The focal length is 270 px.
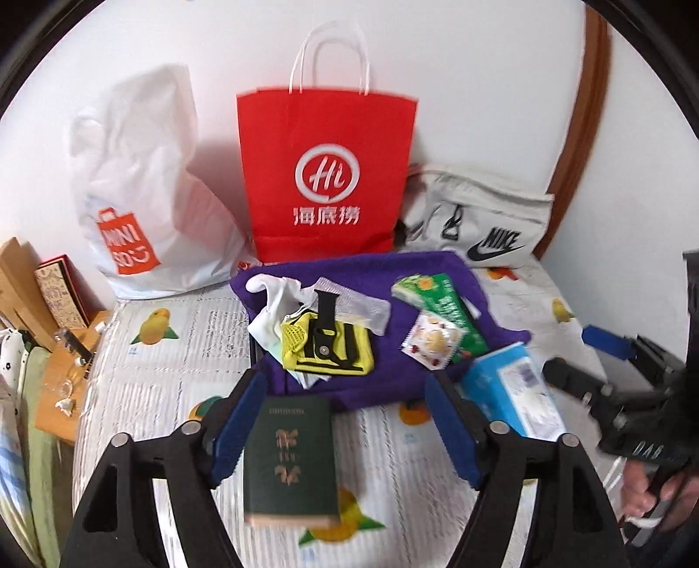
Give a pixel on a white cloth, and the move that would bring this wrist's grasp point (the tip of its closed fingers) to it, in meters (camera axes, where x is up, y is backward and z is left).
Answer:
(270, 306), offset (0.031, -0.172, 0.086)

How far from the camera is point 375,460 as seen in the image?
251 mm

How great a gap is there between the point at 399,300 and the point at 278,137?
0.935 feet

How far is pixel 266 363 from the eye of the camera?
0.298 metres

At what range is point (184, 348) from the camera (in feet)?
1.024

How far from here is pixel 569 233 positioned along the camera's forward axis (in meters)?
0.519

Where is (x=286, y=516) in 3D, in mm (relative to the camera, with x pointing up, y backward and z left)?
(-167, -159, 46)

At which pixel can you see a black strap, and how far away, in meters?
[328, 351], 0.293 meters

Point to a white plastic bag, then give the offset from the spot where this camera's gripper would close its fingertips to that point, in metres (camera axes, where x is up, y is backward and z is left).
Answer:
(140, 196), offset (0.155, -0.086, 0.228)

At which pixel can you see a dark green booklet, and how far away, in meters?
(291, 458), 0.192 meters

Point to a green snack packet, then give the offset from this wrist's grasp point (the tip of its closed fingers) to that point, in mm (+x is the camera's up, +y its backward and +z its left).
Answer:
[454,314], offset (21, -204, -145)

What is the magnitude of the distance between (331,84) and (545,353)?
1.862ft

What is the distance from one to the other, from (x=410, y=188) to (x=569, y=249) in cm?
50.5

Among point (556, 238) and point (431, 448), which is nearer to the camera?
point (431, 448)

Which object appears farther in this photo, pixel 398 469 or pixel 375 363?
pixel 375 363

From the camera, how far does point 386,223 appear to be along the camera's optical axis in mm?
402

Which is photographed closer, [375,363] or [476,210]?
[375,363]

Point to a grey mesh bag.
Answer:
[362,306]

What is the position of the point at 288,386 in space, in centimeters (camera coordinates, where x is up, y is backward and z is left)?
(-9.5, -29.1, 6.4)

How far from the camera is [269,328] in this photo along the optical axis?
0.985ft

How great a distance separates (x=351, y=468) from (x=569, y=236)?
750mm

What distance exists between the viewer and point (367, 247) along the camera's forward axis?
432 millimetres

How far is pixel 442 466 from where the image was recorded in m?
0.247
